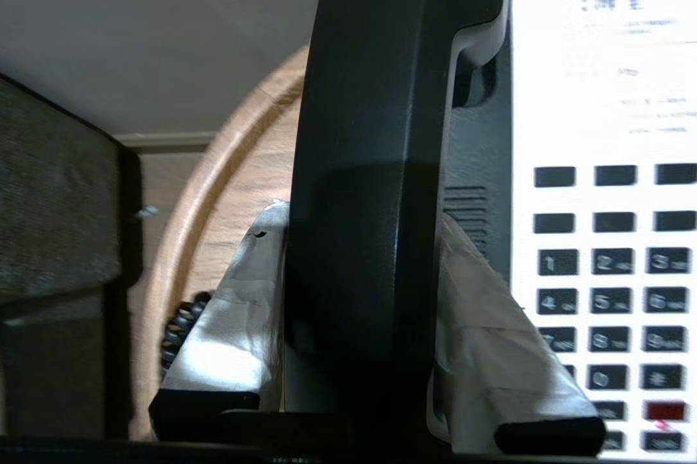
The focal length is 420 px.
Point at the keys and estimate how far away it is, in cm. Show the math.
Pixel: (610, 303)
Endpoints: (591, 300), (630, 300)
Size in the image = 630 − 591 = 39 px
Actual size ≈ 1.6 cm
Depth = focal length × actual size / size in the image = 420 × 1.6 / 39 = 17.2 cm
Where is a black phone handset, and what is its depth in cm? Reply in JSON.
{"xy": [366, 162], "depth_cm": 10.5}
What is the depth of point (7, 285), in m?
0.462
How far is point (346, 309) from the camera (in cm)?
10.1
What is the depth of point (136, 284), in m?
0.841
